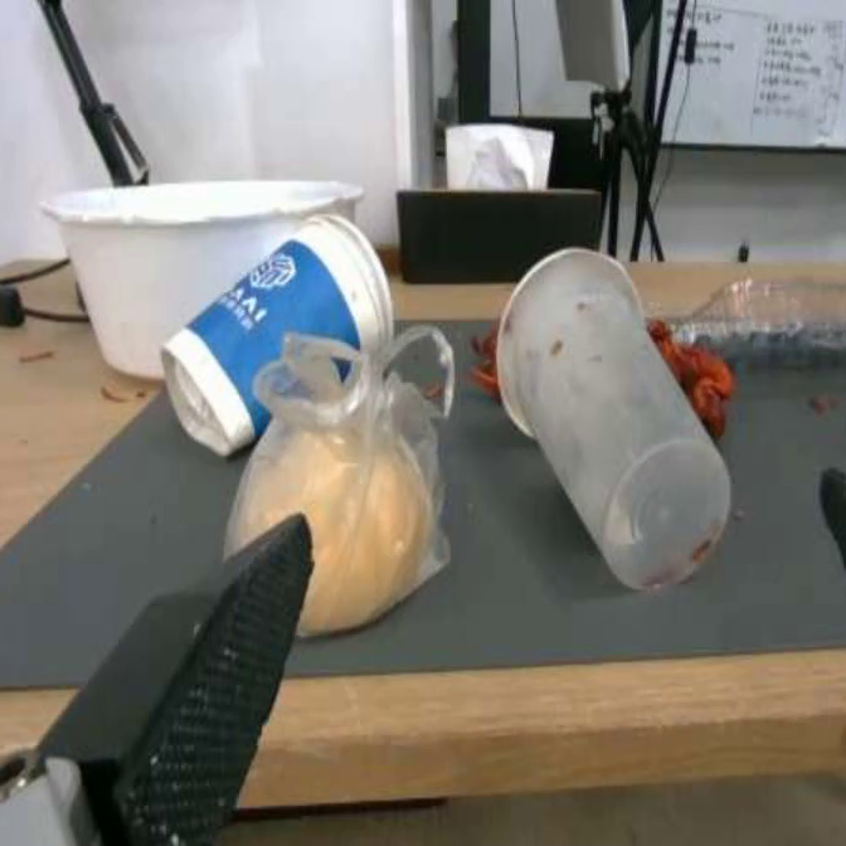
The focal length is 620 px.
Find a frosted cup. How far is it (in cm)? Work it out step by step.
Pixel: (611, 416)
Edges: (544, 455), (679, 385)
Span in the image = sqrt((679 - 544)**2 + (455 - 385)**2) = 152 px
Physical span ~ 6.6 cm
Distance = focal length * physical span / span in the image = 620 * 6.6 / 152 = 26.9 cm
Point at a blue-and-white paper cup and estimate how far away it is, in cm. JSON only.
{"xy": [267, 320], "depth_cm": 35.7}
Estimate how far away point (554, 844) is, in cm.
108.4
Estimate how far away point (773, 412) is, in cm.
41.7
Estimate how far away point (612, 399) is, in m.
0.259
